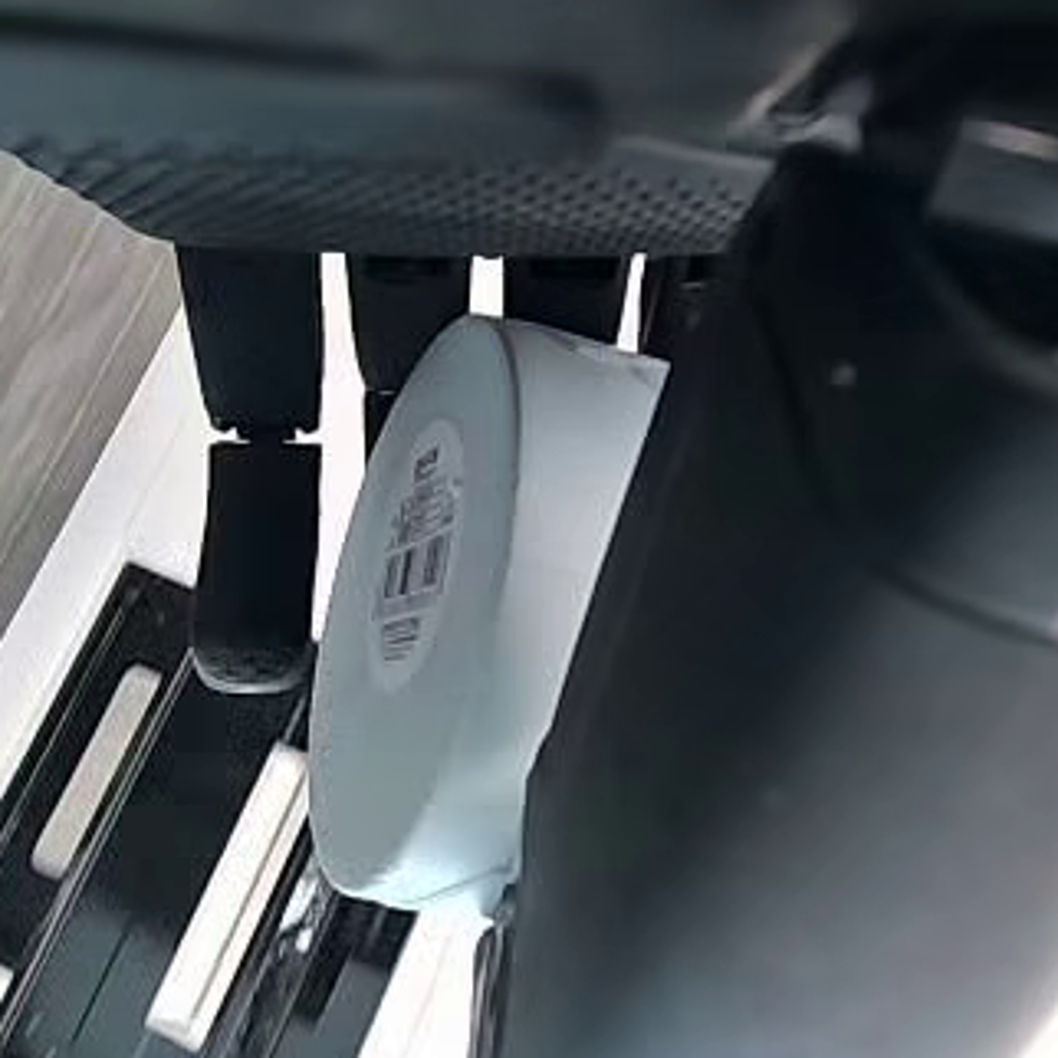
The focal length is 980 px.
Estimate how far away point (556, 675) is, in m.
0.091
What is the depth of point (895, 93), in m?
0.048
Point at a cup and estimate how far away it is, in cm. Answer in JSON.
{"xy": [455, 622], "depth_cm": 9.9}
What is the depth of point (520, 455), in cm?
9.5
